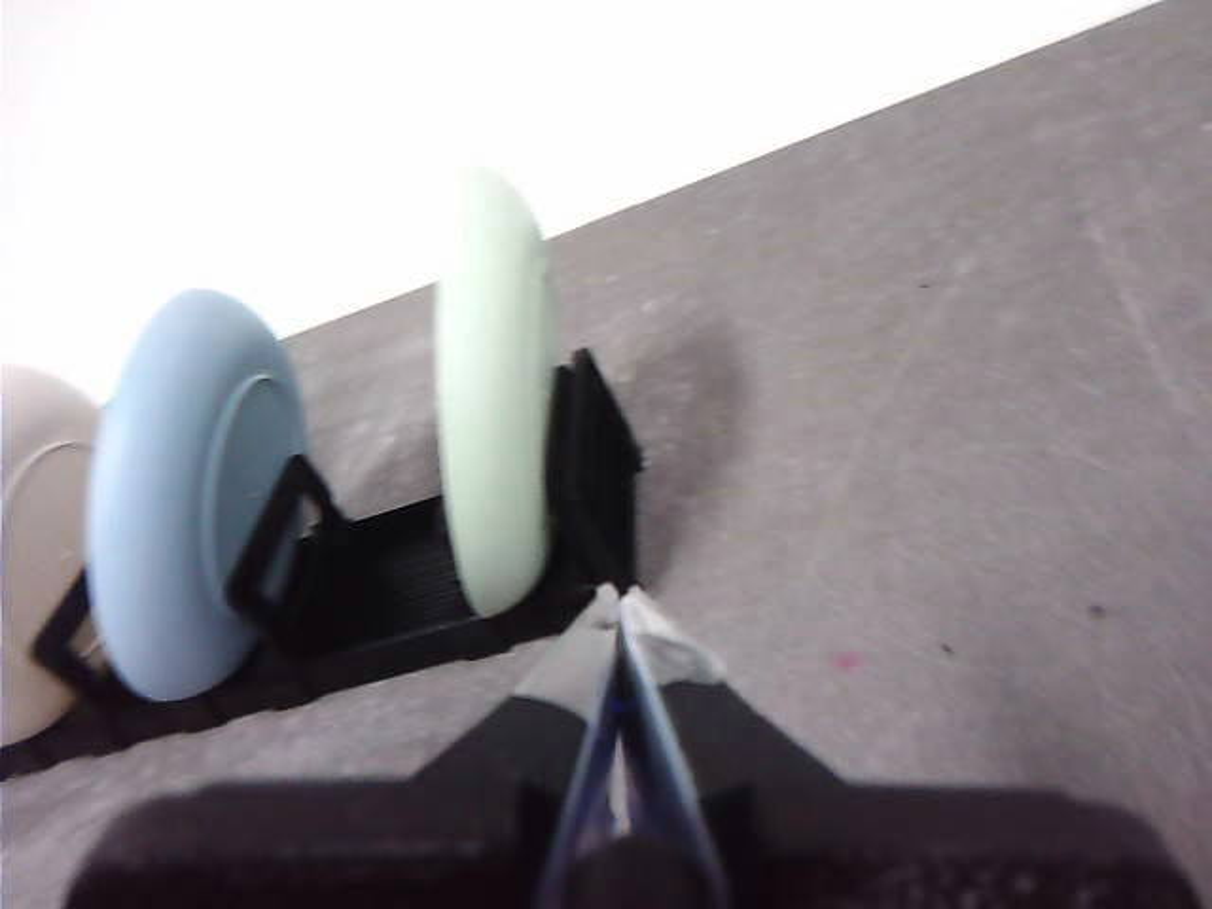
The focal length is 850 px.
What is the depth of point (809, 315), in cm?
51.6
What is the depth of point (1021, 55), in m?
0.673
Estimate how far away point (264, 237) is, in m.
0.783
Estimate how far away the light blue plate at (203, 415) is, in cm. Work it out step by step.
Actual size ≈ 17.7 cm
Opposite edges: (136, 691), (236, 302)
Apparent size = sqrt((236 - 136)^2 + (691 - 302)^2) = 402 px
Depth = focal length * actual size / apparent size = 850 * 17.7 / 402 = 37.4 cm
